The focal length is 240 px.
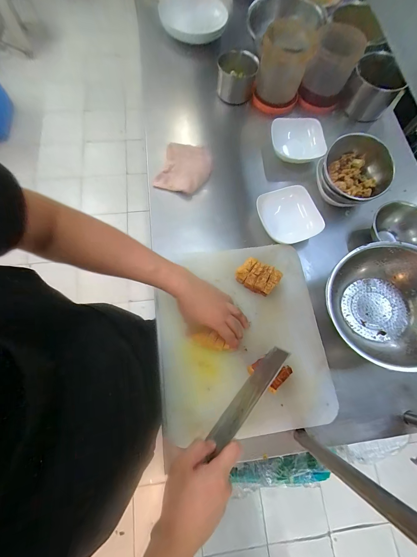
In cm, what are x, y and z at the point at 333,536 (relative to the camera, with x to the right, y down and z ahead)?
(58.6, 120.6, 111.7)

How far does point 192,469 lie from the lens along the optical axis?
1.062 ft

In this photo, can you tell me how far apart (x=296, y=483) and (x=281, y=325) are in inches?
26.58

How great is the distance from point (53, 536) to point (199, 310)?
362 millimetres

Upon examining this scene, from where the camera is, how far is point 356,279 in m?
0.549

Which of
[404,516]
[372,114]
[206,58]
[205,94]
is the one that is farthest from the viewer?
[205,94]

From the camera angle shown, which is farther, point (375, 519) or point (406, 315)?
point (375, 519)

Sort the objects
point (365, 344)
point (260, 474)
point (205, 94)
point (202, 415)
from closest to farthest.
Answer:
point (202, 415), point (365, 344), point (260, 474), point (205, 94)

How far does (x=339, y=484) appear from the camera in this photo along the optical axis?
1177 millimetres

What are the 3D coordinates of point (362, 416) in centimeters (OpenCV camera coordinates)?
(32.6, 29.3, 50.6)

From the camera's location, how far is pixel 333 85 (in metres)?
0.732

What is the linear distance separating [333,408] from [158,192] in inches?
25.74

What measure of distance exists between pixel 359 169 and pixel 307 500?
1501 millimetres

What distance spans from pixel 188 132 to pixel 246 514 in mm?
1711

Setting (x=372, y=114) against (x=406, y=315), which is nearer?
(x=406, y=315)

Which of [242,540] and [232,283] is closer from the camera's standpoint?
[232,283]

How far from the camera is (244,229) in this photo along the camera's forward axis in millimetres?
635

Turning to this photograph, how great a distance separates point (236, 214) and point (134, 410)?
0.511 metres

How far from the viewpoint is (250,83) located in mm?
712

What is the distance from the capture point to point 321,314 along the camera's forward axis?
0.617 meters

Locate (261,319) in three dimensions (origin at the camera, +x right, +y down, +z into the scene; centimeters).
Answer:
(11.6, 9.0, 52.3)

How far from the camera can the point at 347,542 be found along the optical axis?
1197 mm

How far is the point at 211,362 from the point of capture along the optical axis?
498 millimetres
